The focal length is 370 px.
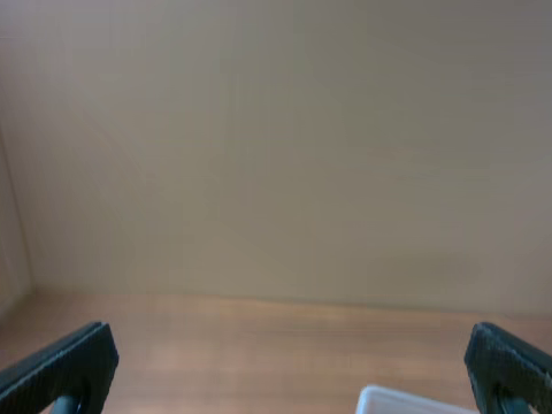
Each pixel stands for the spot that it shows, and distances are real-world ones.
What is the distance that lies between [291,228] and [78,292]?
493mm

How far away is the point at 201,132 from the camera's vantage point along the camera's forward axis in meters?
0.670

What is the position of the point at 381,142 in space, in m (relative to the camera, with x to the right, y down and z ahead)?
(0.188, -0.116, 0.657)

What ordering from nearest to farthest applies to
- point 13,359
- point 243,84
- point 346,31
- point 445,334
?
point 346,31
point 243,84
point 13,359
point 445,334

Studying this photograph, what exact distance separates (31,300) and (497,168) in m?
0.984

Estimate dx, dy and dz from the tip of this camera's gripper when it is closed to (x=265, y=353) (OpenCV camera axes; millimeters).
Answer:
(-23, 240, 603)

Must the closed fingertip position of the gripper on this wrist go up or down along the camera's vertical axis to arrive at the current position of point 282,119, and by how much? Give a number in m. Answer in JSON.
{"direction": "up", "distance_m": 0.187}

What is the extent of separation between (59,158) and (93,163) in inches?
2.50

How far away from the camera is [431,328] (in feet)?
2.514

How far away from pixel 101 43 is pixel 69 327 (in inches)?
21.08

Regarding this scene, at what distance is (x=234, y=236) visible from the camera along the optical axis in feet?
2.474

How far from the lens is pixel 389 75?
2.002ft

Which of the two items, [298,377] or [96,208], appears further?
[96,208]

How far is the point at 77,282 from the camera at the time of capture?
2.700 feet

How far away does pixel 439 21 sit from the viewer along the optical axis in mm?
571

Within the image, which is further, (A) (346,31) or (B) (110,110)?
(B) (110,110)

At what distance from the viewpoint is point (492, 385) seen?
0.081 metres

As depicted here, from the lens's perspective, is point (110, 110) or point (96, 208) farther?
point (96, 208)

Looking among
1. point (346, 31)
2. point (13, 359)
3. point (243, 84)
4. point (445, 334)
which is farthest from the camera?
point (445, 334)

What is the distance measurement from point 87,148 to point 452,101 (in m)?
0.651

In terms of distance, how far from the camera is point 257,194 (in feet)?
2.341

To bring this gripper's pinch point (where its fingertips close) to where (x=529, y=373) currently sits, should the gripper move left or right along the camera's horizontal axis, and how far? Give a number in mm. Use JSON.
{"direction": "right", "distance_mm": 45}

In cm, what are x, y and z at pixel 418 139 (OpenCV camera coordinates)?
(25.3, -12.0, 65.1)

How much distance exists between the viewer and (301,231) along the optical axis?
2.430 ft

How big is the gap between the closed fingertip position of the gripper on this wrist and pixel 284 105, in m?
0.584

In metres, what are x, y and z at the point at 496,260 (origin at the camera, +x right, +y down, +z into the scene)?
(0.456, 0.110, 0.745)

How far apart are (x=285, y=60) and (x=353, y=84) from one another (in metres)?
0.119
